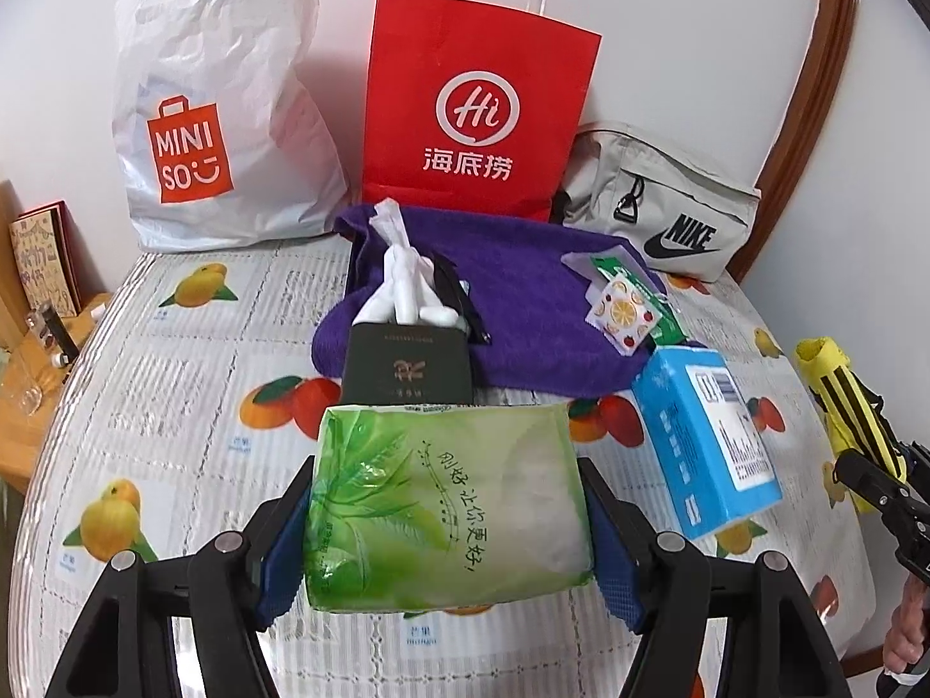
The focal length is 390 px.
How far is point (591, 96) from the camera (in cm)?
43.3
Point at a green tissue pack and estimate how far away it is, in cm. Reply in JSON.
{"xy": [448, 506], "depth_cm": 9.1}
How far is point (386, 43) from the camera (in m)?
0.279
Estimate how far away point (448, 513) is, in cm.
9.0
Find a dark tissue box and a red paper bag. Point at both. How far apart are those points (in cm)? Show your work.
Dark tissue box: at (408, 365), depth ≈ 23.3 cm
Red paper bag: at (481, 113), depth ≈ 34.3 cm
Offset in the image plane ≈ 26.1 cm
Depth offset = 34.3 - 23.3 = 11.0 cm
Distance = √(offset in the image plane² + depth offset²) = √(26.1² + 11.0²) = 28.3 cm
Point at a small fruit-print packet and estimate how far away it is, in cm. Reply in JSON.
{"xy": [625, 312], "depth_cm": 34.9}
